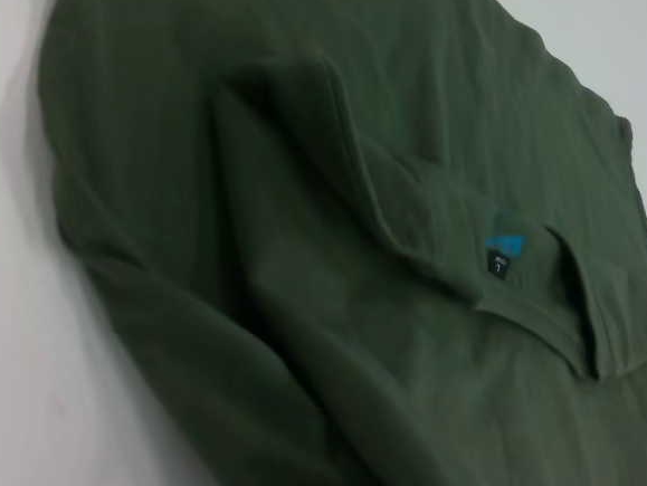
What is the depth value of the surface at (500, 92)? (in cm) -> 43.4 cm
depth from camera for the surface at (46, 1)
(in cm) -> 21.7 cm
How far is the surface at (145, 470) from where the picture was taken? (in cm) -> 18.8 cm
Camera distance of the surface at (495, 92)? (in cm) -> 42.7 cm
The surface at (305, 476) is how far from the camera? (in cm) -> 21.2 cm
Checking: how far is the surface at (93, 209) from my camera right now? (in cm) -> 19.7 cm
